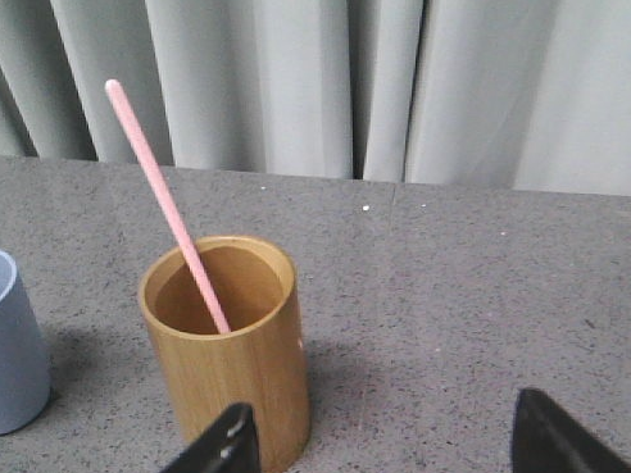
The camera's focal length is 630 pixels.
From the camera's viewpoint, would 'go left of the bamboo cylinder at [252, 363]' be a good hint for finding the blue cup at [13, 376]? yes
Turning the photo 90 degrees so its right edge becomes the bottom, would the bamboo cylinder at [252, 363] be above or below the gripper? above
In a sideways sweep starting at the far left edge of the camera view, does the gripper line up with the blue cup at [13, 376] before or after its current spot? before
